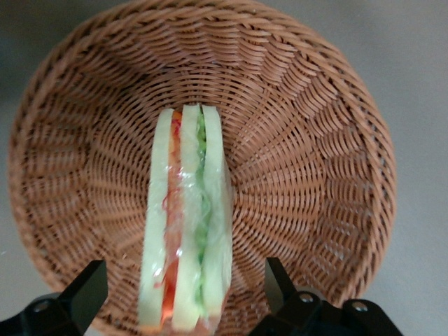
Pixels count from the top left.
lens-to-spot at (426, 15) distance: 211mm
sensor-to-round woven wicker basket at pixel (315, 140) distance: 227mm
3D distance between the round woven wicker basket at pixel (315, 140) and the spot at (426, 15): 126mm
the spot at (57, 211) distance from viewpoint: 237mm
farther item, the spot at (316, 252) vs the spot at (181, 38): the spot at (316, 252)
